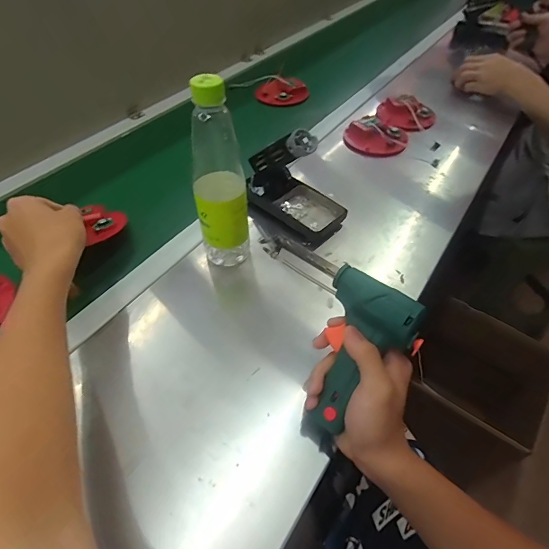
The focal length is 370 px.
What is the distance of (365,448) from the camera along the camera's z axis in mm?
315

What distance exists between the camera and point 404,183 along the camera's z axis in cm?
71.8

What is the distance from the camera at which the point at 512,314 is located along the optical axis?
134.3 cm

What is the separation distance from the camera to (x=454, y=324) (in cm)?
92.3

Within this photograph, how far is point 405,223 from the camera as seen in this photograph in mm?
567

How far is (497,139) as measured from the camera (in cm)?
85.2

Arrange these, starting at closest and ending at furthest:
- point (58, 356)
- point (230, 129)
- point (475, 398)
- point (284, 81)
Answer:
point (58, 356) → point (230, 129) → point (284, 81) → point (475, 398)

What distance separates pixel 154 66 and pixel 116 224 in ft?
2.53

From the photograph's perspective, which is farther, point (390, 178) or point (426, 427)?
point (426, 427)

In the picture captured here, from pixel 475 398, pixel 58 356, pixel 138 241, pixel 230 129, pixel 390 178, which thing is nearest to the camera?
pixel 58 356

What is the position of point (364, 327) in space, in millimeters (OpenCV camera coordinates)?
(83, 49, 336)

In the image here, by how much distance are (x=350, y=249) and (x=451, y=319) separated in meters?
0.53

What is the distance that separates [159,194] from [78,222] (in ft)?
0.53

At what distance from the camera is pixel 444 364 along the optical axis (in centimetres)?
104.3

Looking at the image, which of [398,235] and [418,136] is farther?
[418,136]

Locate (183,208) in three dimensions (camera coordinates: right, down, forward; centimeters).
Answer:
(-14.0, -10.1, 56.1)

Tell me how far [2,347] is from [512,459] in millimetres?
1042

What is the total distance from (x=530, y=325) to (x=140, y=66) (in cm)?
158.5

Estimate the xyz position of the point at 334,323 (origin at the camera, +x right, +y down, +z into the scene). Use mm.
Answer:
(60, 48, 364)

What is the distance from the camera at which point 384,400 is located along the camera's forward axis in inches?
12.09

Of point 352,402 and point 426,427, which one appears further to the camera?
point 426,427

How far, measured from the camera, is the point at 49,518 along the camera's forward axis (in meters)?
0.21

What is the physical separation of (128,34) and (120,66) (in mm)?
93
